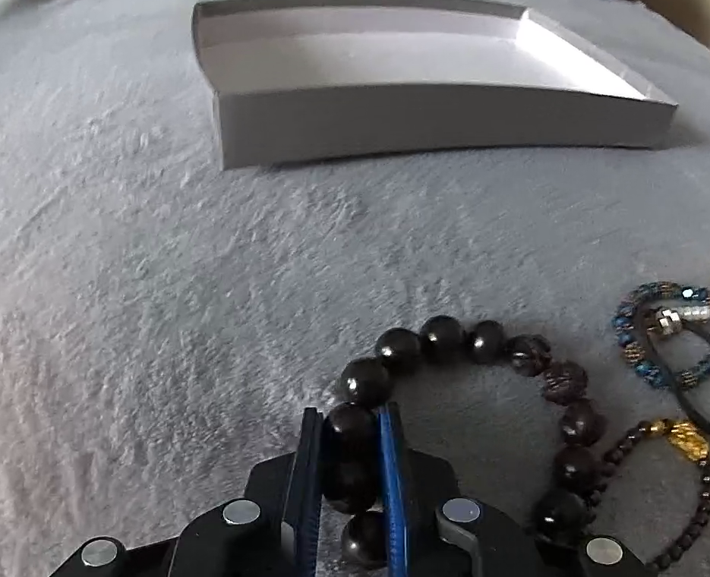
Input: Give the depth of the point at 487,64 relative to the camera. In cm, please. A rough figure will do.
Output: It's 32 cm away.
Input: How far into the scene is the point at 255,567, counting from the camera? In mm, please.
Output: Close to 67 mm.
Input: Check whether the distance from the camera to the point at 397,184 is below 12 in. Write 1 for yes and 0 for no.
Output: 1
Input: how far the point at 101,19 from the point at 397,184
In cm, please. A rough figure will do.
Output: 39 cm
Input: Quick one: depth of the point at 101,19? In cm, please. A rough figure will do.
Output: 37 cm.
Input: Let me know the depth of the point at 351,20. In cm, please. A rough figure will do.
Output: Estimated at 33 cm.
